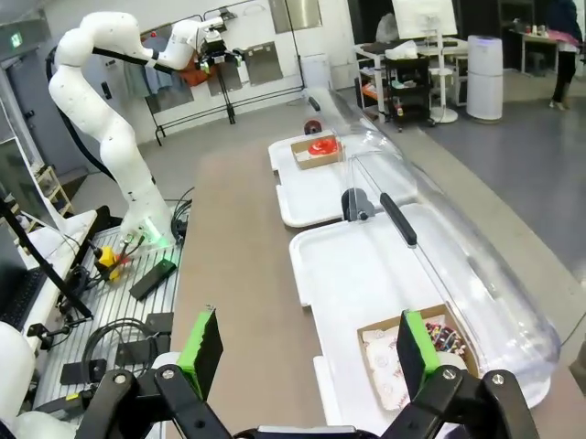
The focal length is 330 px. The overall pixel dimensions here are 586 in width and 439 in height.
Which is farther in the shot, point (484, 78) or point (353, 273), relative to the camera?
point (484, 78)

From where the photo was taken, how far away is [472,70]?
2581 mm

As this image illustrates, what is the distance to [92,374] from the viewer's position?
2.098 feet

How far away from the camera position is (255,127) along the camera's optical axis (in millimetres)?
3631

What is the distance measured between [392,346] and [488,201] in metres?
1.926

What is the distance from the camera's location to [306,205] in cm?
76.0

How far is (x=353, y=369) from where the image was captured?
42.9 cm

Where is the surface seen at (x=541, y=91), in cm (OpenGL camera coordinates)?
(335.3, 183.0, -332.1)

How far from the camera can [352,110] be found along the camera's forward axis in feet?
2.522

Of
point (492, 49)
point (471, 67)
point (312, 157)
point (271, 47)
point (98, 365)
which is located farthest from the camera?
point (271, 47)

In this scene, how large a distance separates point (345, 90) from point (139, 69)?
8.525 ft

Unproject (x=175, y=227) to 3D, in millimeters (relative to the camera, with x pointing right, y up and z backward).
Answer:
(-381, -1, -1027)

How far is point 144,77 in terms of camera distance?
3416 millimetres

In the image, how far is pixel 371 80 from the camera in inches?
128.23

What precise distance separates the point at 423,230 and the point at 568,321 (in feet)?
4.873

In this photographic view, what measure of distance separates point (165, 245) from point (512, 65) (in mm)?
5330

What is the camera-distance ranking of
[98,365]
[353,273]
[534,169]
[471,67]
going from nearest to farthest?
[353,273] < [98,365] < [534,169] < [471,67]

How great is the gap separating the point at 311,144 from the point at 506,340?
32.56 inches

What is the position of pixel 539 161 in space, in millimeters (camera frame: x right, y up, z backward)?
(2026, 542, -2167)

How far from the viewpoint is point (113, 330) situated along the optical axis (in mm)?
748

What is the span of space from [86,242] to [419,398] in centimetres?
131.5

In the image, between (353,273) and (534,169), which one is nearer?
(353,273)

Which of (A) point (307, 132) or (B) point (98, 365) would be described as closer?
(B) point (98, 365)
